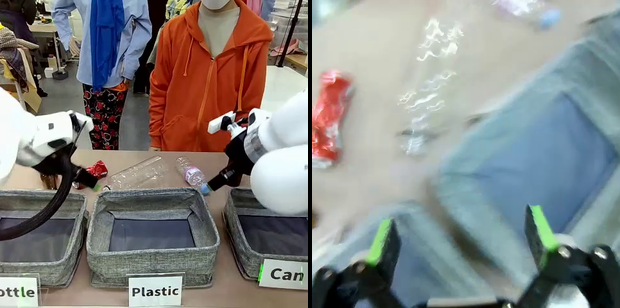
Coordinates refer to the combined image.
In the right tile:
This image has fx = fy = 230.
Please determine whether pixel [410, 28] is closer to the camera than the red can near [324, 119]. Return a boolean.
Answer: False
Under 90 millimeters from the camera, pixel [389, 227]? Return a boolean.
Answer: False
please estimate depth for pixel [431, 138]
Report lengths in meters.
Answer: Depth: 0.312 meters.
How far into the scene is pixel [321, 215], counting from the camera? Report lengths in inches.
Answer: Approximately 10.5 inches.
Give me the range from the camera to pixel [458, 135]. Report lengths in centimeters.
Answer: Approximately 31.9 centimeters.
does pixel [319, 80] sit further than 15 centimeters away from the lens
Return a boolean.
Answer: True
